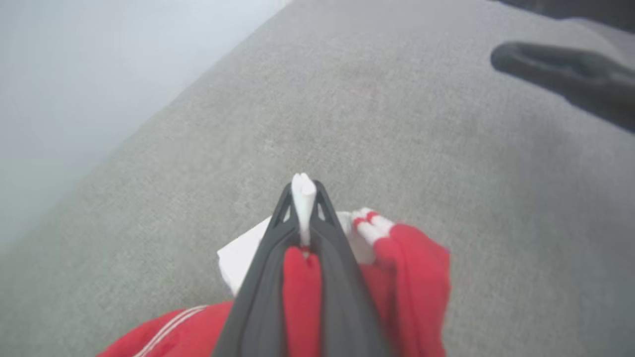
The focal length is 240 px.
est. distance the spot at (x=124, y=15) to the spot at (x=62, y=185) (cm): 28
farther from viewpoint the spot at (x=427, y=87) vs the spot at (x=123, y=129): spot at (x=123, y=129)
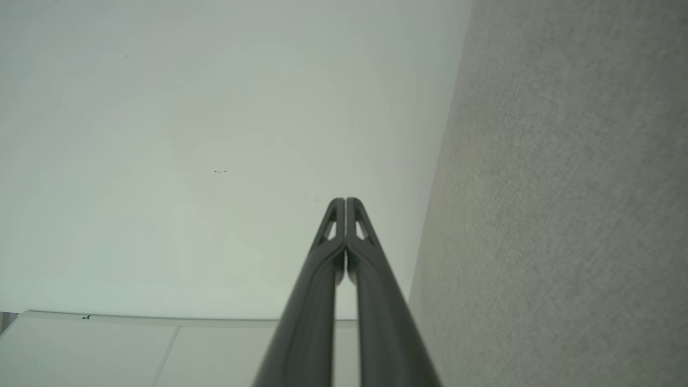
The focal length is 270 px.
est. distance the spot at (x=222, y=165) to the spot at (x=360, y=118) (cm): 34
farther from viewpoint the spot at (x=222, y=165) vs the spot at (x=607, y=35): spot at (x=222, y=165)
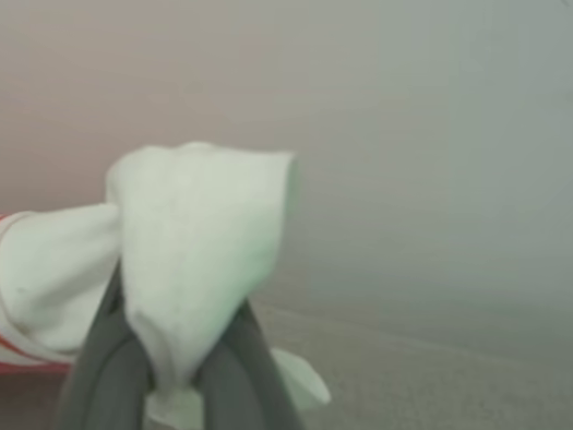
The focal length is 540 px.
est. distance the spot at (x=327, y=83) to the spot at (x=153, y=123) (cm): 12
farther from viewpoint the spot at (x=327, y=83) vs the spot at (x=431, y=214): spot at (x=431, y=214)
